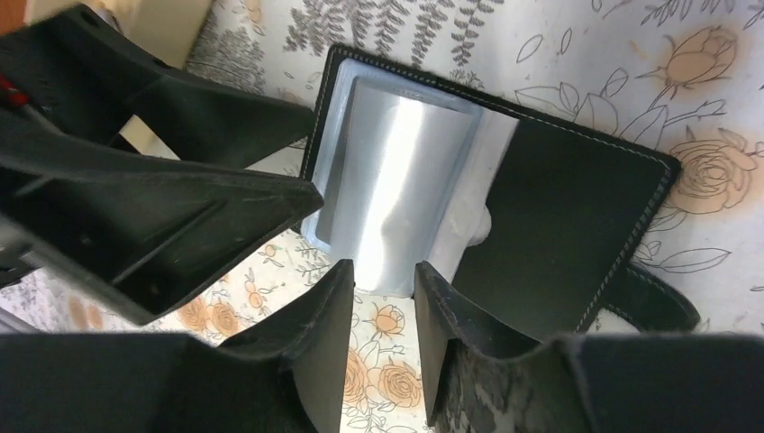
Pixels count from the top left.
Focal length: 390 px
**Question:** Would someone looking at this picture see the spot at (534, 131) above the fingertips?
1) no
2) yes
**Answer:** 2

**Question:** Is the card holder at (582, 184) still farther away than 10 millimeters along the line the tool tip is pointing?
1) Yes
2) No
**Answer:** 1

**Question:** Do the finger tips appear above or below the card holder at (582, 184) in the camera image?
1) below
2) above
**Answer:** 1

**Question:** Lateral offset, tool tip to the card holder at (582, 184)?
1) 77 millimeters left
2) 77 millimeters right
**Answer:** 2

